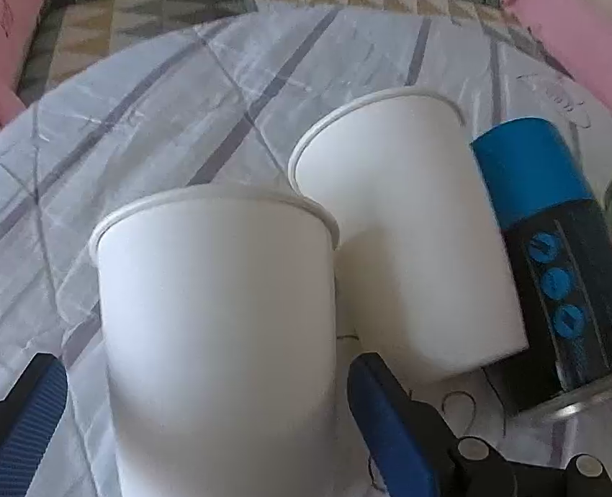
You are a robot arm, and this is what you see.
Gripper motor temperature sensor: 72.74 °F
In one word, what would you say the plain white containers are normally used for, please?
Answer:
Drinking
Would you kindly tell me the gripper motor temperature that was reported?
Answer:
The reported gripper motor temperature is 72.74 °F.
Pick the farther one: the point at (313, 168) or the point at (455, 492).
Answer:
the point at (313, 168)
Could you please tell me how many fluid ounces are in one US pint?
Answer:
There are 16 US fluid ounces in one US pint.
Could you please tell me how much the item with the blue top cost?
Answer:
I can't tell its price.
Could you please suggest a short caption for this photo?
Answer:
Robot gripper reaching toward tabletop items
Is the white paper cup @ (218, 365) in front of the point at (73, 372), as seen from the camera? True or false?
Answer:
true
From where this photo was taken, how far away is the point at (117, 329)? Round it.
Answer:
10 centimeters
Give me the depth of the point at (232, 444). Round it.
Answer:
9 centimeters
